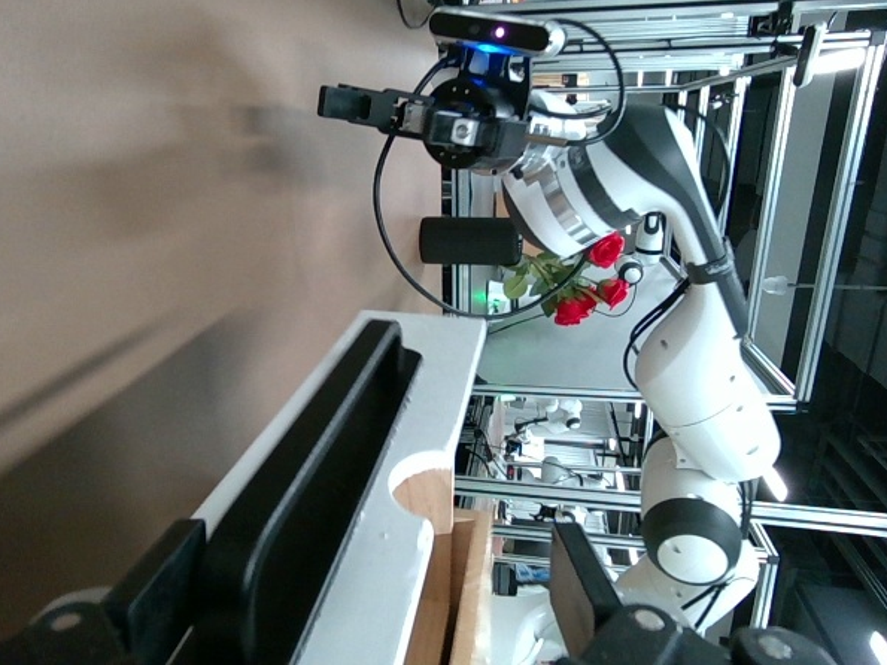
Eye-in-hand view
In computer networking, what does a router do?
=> A router forwards data packets between different networks.
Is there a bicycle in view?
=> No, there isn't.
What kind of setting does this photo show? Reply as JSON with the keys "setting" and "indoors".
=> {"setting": "robotics lab or workshop", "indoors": true}
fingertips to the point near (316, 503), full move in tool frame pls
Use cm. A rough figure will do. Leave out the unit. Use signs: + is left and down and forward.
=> (+2, +0, +1)
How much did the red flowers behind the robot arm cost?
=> The photo can't show what the flowers cost.
